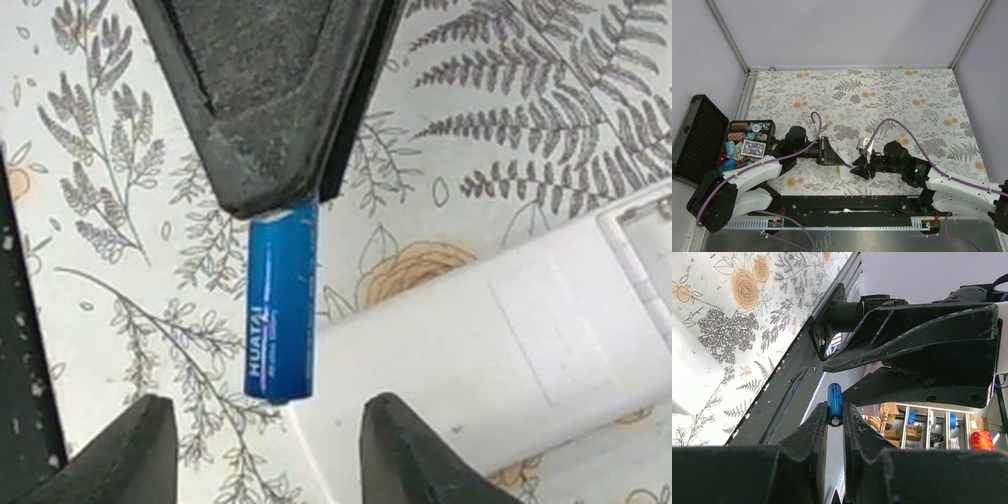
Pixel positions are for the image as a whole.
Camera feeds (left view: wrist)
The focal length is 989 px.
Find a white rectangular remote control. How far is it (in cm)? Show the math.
Pixel: (536, 336)
Endpoints: (488, 257), (566, 442)
Span in pixels = sqrt((566 - 488)**2 + (442 - 257)**2) = 201 px
Real span ~ 5.3 cm
Distance = focal length * real span / span in pixels = 989 * 5.3 / 201 = 26.1 cm
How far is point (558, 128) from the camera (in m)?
0.30
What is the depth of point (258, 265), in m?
0.14
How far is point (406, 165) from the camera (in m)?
0.30
